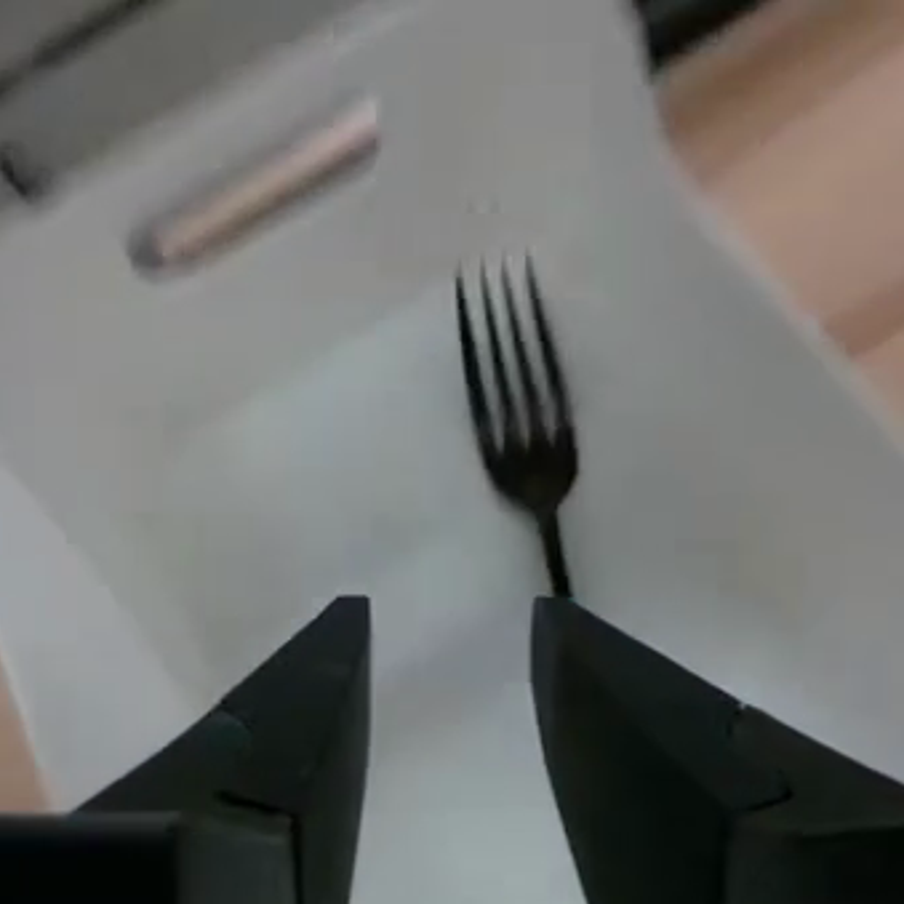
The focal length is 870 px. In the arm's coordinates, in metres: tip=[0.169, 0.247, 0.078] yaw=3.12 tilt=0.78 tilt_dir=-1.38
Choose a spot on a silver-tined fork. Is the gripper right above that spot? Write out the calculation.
Silver-tined fork: at (526, 438)
Going straight down, the gripper lands at: (511, 730)
Gap right in the image ≈ 0.008 m
Gap up in the image ≈ 0.065 m
Image right, in the arm's axes = (cos(yaw), sin(yaw)) = (cos(3.12), sin(3.12)) = (-1.000, 0.022)
Image up, in the arm's axes = (-sin(yaw), cos(yaw)) = (-0.022, -1.000)
Move = gap right × image right + gap up × image up = 0.008 × (-1.000, 0.022) + 0.065 × (-0.022, -1.000) = (-0.009, -0.065) m
Goal = tip + move = (0.169, 0.247) + (-0.009, -0.065) = (0.160, 0.182) m
Length of the move = √((-0.009)² + (-0.065)²) = 0.066 m
Lined up (within 0.02 m)? 0.066 ≥ 0.02, so no
